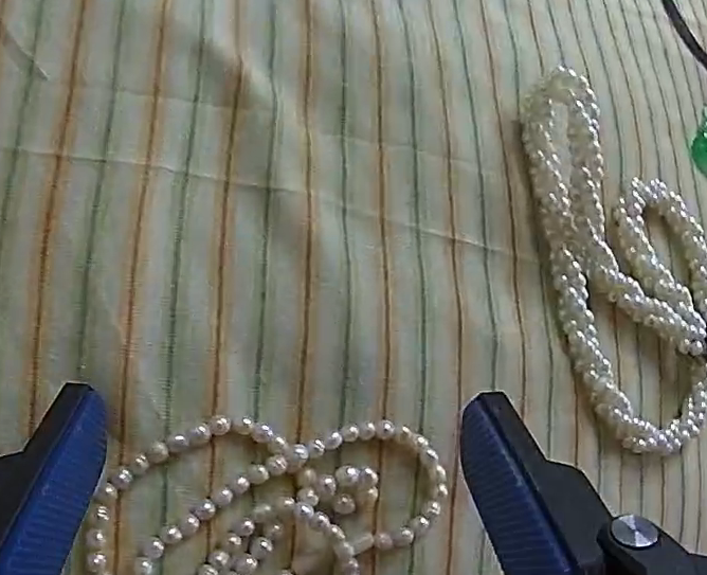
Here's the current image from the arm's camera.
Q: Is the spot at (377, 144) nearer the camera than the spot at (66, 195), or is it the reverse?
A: spot at (66, 195)
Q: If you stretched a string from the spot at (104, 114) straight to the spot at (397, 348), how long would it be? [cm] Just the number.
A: 8.0
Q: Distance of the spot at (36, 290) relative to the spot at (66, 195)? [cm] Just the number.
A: 2.0
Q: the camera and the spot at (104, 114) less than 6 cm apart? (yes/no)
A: No
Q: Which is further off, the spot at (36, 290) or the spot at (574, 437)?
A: spot at (574, 437)
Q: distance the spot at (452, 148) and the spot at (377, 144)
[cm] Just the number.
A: 2.0
